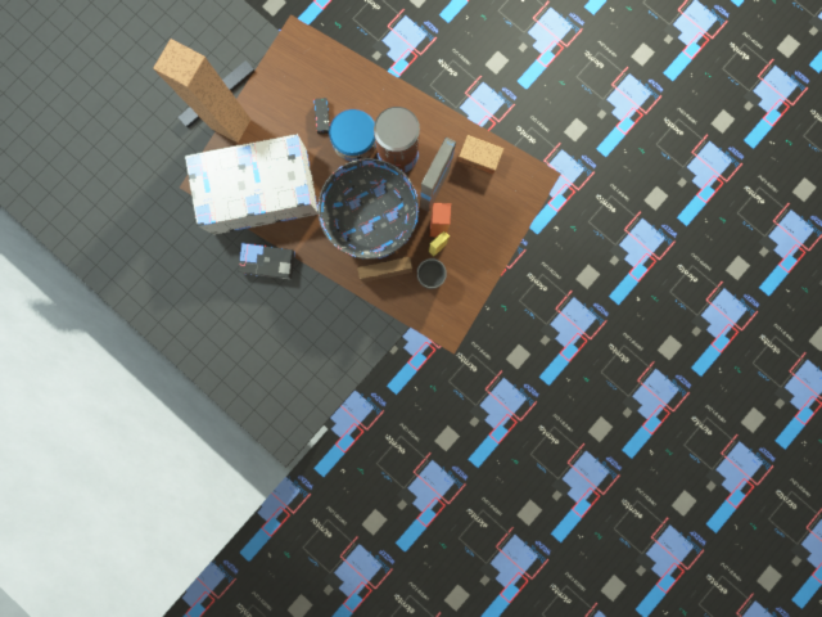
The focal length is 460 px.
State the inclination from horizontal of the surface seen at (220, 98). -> 90°
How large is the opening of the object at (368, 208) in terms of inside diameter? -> 6.5 inches
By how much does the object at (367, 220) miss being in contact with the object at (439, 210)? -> 0.9 inches
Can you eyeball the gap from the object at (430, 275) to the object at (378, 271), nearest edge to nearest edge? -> 0.4 inches
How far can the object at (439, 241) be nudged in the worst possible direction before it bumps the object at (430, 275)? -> 0.4 inches
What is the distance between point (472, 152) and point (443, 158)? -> 5.3 inches
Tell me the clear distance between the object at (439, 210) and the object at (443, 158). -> 0.5 inches
